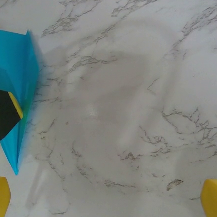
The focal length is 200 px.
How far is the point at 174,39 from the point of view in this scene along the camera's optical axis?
0.19 m

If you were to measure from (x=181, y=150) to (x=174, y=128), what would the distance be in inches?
0.77

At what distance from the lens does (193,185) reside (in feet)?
0.49

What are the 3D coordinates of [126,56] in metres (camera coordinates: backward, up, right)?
(-0.207, 0.054, 0.019)

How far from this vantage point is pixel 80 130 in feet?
0.69

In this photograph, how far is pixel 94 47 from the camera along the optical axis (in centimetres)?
23.1

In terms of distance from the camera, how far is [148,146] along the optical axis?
0.17 m

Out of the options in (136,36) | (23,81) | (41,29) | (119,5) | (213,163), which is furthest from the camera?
(41,29)

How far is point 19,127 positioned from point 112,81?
13.0 centimetres

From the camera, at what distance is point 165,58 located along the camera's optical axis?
18.6 centimetres

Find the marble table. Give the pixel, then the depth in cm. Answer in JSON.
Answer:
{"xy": [144, 92], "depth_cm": 18.7}

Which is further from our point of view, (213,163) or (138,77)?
(138,77)

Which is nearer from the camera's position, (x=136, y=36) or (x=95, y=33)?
(x=136, y=36)

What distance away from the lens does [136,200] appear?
0.539 feet

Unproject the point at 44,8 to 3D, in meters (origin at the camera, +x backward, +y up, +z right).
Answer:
(-0.301, 0.155, -0.098)

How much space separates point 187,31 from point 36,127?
0.20 metres

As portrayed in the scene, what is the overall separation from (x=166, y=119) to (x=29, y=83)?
18.4 cm

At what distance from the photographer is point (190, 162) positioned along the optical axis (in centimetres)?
15.3
